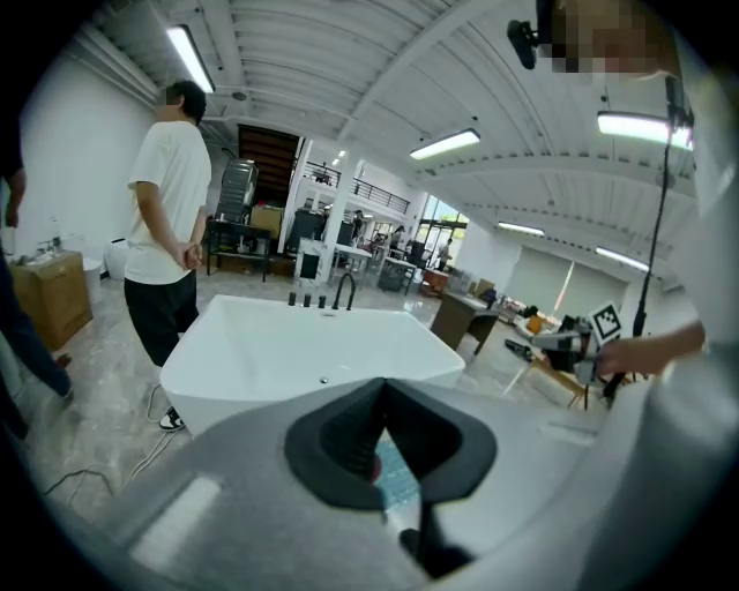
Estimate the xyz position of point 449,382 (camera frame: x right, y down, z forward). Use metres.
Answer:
(0.507, 0.612, 1.107)

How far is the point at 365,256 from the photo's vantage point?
12.962ft

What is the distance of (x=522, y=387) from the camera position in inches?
85.93

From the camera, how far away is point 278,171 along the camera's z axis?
3600mm

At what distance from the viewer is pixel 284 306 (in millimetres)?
1219

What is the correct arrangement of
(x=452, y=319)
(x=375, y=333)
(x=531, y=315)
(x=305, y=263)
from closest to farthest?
(x=375, y=333), (x=452, y=319), (x=305, y=263), (x=531, y=315)

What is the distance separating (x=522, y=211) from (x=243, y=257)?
682.3 centimetres

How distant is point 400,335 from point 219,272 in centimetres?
343.0

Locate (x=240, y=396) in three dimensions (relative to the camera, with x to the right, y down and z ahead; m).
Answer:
(-0.508, 0.374, 0.497)

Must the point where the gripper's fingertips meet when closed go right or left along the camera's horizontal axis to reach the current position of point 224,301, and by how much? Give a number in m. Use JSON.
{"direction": "left", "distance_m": 1.097}

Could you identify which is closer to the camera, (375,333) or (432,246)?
(375,333)

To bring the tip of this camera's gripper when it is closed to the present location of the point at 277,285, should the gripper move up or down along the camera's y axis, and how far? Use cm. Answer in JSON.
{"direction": "up", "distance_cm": 24.6}

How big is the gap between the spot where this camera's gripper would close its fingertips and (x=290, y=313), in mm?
1302

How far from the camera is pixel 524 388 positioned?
2163 mm

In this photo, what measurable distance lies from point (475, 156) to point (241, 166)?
14.740ft

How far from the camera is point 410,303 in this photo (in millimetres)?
4431

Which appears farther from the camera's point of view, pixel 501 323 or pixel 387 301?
pixel 501 323

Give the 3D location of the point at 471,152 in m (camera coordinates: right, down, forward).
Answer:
(1.662, -2.541, 2.355)

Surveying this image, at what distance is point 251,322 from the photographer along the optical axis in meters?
1.087

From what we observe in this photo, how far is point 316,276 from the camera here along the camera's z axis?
334.8 cm

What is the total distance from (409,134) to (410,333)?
3.349 m

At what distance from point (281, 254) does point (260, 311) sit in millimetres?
2964

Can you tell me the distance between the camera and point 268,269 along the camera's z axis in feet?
10.910

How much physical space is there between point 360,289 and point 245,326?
10.807ft

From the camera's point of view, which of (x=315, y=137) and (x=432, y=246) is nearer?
(x=315, y=137)

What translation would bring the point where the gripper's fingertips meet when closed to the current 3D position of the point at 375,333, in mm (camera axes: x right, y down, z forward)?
(-25, 284, 1452)

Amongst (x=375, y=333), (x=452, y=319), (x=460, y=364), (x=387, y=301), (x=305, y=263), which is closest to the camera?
(x=460, y=364)
